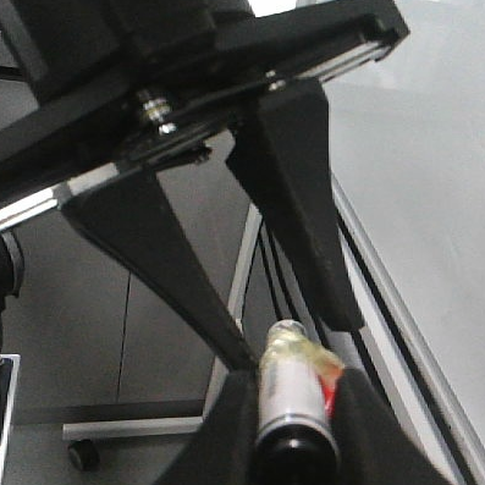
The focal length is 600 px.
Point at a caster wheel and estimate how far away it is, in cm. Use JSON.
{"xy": [82, 451], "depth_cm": 122.9}
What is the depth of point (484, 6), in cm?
39.8
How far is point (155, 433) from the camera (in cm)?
126.9
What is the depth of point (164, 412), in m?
1.260
